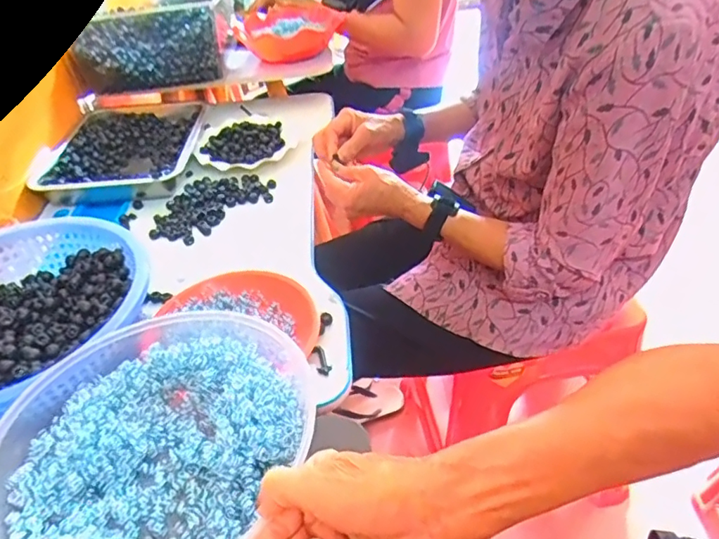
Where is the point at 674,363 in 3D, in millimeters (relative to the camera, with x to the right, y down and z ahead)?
(192, 57, 320)

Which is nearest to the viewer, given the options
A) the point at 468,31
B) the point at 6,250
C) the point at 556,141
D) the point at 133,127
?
the point at 556,141

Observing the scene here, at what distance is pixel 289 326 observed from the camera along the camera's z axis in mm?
605

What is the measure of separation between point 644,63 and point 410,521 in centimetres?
39.6

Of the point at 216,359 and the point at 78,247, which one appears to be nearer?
the point at 216,359

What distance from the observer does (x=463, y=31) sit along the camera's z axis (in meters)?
1.422

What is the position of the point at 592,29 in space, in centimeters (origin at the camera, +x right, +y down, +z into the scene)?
(20.3, -20.8, 45.7)

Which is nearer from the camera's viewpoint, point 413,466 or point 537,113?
point 413,466

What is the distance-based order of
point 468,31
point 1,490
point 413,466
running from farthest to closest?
point 468,31
point 1,490
point 413,466

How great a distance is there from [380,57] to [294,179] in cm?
54.4

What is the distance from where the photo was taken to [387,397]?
1282 millimetres

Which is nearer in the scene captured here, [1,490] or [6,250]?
[1,490]

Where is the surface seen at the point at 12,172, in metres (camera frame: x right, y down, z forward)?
(-0.530, -0.148, 0.803)

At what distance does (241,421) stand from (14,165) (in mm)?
680

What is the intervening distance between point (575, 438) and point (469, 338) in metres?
0.417

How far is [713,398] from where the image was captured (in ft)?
0.987

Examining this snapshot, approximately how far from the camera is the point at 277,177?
865 mm

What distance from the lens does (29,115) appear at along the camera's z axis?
886 mm

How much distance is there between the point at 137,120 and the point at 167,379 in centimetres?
77.1

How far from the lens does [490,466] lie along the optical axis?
0.288m

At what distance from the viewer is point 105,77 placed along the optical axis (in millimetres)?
1001

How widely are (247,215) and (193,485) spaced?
1.670ft

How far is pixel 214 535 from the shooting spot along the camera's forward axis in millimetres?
330
